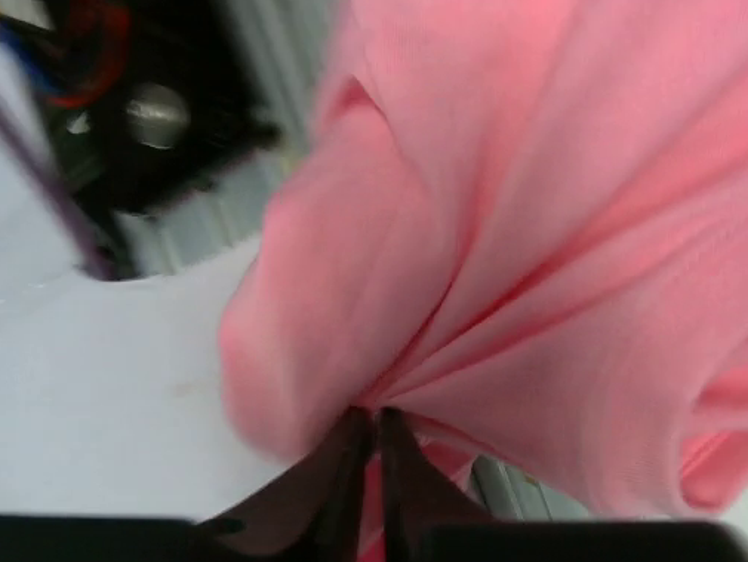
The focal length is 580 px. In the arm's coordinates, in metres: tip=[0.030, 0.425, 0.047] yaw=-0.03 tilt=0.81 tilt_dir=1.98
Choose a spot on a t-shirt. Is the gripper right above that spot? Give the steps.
T-shirt: at (591, 214)
Spot straight below the gripper: (416, 396)
Error right in the picture ≈ 0.048 m
Error up in the picture ≈ 0.052 m
Picture right, in the arm's axes = (cos(yaw), sin(yaw)) = (cos(-0.03), sin(-0.03)) = (1.000, -0.030)
Picture up, in the arm's axes = (-sin(yaw), cos(yaw)) = (0.030, 1.000)
Move = error right × picture right + error up × picture up = 0.048 × (1.000, -0.030) + 0.052 × (0.030, 1.000) = (0.050, 0.051) m
New position = tip + move = (0.030, 0.425) + (0.050, 0.051) = (0.080, 0.476) m
Distance to move = √(0.050² + 0.051²) = 0.071 m
Lined up (within 0.02 m)? 0.071 ≥ 0.02, so no
